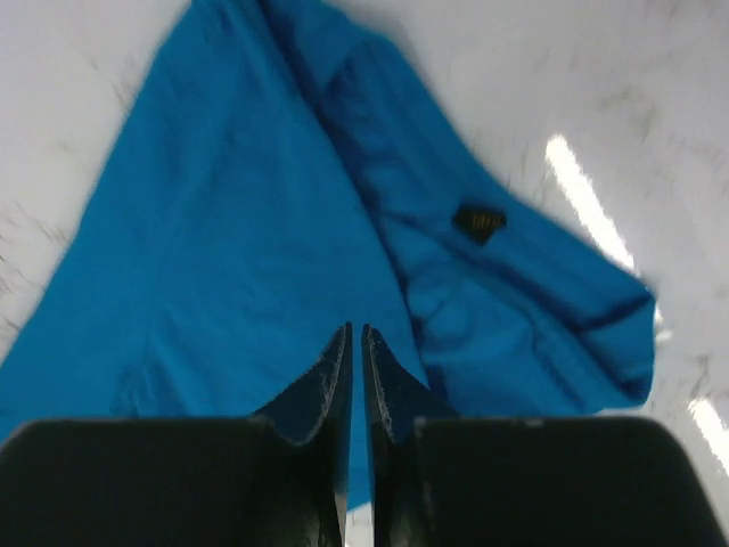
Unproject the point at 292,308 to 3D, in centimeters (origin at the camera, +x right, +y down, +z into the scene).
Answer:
(-3.5, 1.7, 22.1)

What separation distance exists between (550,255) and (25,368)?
34.7 centimetres

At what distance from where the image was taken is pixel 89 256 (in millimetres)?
251

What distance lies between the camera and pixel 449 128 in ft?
0.560

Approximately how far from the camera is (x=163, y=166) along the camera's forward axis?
21.3 cm

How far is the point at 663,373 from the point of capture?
0.187 metres

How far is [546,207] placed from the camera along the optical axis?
17.4 centimetres

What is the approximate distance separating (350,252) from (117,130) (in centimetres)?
13.1

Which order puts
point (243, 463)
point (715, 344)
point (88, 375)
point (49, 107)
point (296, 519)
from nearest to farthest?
point (243, 463) → point (296, 519) → point (715, 344) → point (49, 107) → point (88, 375)

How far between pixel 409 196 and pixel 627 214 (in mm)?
83

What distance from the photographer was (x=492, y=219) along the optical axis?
17.6 cm

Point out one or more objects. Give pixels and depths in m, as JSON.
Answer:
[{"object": "collar label", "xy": [478, 220], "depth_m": 0.178}, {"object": "cloth", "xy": [229, 228], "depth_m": 0.215}]

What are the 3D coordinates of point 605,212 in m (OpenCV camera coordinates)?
(0.092, -0.024, 0.168)

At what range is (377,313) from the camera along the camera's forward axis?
207 millimetres

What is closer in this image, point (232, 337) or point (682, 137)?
point (682, 137)

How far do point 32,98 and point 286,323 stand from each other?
173 mm

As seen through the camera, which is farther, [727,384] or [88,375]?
[88,375]

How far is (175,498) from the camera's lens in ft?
0.109
